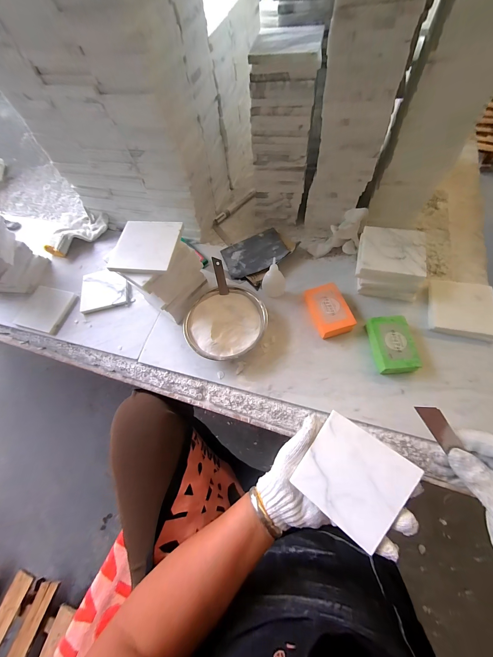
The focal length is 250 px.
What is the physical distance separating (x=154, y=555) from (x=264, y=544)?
0.550 feet

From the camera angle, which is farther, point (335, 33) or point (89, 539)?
point (89, 539)

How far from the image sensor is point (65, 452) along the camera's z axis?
4.279ft

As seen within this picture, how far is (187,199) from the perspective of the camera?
51.2cm

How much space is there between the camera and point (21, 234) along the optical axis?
0.678 meters

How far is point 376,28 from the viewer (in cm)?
31.1

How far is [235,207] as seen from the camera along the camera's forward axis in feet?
2.146

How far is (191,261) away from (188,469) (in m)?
0.353

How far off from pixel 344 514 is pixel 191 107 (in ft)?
2.128

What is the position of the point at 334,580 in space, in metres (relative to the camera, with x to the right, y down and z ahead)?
(0.114, 0.328, 0.323)

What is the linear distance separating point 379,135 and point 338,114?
7.6 cm

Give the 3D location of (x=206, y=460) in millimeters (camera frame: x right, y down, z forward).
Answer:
(-78, 257, 483)

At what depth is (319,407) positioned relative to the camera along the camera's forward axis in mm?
408

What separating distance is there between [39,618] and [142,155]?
151.4cm

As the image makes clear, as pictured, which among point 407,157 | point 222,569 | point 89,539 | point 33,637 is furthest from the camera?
point 89,539

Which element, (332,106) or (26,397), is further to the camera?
(26,397)

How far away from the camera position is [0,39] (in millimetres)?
351

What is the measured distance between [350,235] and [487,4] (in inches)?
11.76

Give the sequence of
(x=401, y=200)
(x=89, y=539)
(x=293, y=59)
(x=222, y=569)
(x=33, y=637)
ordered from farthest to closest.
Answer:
(x=89, y=539) → (x=33, y=637) → (x=401, y=200) → (x=293, y=59) → (x=222, y=569)

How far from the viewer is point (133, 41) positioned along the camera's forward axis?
0.315 meters

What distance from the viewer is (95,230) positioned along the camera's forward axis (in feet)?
2.094

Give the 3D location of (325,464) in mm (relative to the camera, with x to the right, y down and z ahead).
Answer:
(91, 157, 288)
